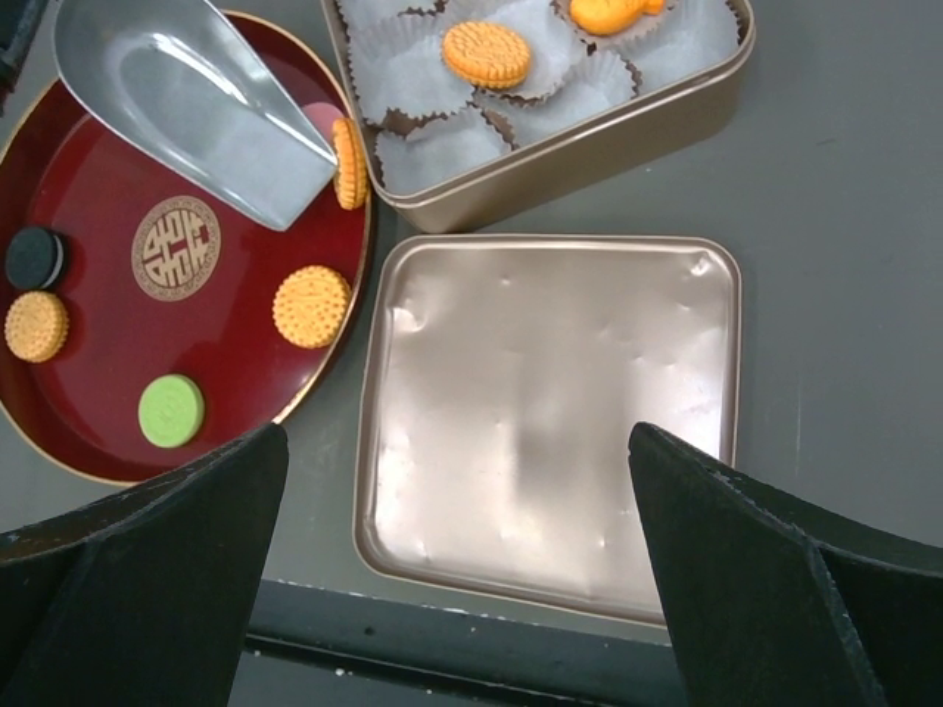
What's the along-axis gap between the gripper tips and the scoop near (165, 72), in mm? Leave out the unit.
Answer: 220
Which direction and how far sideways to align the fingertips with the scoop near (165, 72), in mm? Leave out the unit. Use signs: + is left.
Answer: 152
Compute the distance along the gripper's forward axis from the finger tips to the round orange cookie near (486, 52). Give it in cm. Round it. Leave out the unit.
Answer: 25
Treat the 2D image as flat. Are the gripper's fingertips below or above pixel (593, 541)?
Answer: above
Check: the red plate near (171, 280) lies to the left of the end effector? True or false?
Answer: true
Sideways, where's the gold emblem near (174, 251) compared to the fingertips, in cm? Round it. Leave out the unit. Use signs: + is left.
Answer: 19
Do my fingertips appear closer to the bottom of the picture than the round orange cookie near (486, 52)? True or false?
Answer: true
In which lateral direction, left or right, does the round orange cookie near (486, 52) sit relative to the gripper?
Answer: right
